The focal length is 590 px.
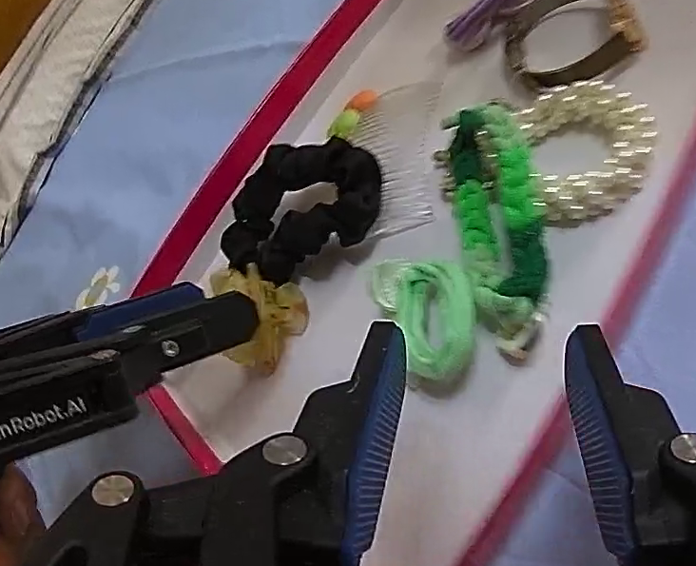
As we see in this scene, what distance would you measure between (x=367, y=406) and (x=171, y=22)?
546 millimetres

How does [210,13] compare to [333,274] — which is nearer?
[333,274]

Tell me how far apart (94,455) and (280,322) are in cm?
15.5

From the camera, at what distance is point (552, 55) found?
0.733 ft

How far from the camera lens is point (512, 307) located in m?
0.169

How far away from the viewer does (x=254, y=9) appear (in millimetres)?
423

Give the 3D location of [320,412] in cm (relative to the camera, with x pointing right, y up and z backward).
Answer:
(-0.5, -2.2, -10.0)

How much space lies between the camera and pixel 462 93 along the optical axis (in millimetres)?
246

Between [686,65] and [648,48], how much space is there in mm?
19

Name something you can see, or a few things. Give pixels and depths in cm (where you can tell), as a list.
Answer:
- pearl bracelet (607, 154)
- black scrunchie (305, 205)
- watch (573, 30): 22.1 cm

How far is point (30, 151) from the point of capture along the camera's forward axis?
0.563m

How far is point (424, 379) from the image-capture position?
197 millimetres

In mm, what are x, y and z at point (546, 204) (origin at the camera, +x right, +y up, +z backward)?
(66, 25, -186)

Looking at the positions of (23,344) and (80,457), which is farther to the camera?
(80,457)

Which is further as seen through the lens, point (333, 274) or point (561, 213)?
point (333, 274)

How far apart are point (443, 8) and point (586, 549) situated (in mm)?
262

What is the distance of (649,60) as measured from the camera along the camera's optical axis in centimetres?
19.1

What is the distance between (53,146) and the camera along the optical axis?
571 millimetres
